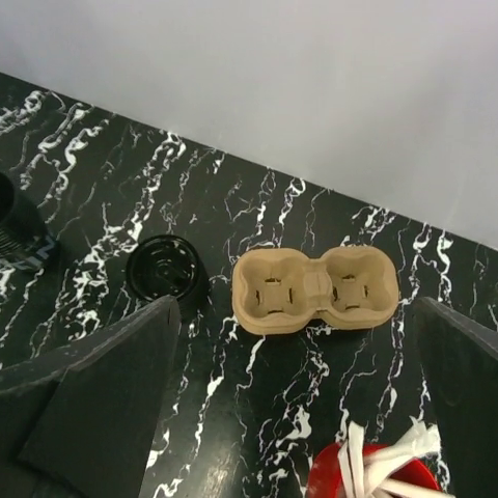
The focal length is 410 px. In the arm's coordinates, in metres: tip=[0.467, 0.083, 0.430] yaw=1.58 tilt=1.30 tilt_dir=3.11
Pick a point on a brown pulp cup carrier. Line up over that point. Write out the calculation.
Brown pulp cup carrier: at (348, 287)
Going straight down, the gripper lands at: (254, 400)
Offset right in the picture: about 0.124 m
Offset up in the picture: about 0.147 m
Picture right, in the arm's axes = (cos(yaw), sin(yaw)) = (cos(1.58), sin(1.58)) = (-0.009, 1.000)
Picture up, in the arm's axes = (-sin(yaw), cos(yaw)) = (-1.000, -0.009)
Move = offset right * picture right + offset up * picture up = 0.124 * (-0.009, 1.000) + 0.147 * (-1.000, -0.009) = (-0.148, 0.123) m
Target = tip + move = (0.467, 0.083) + (-0.148, 0.123) = (0.319, 0.206) m
Distance to move = sqrt((-0.148)^2 + 0.123^2) = 0.192 m
Already lined up (within 0.02 m)? 0.192 >= 0.02, so no
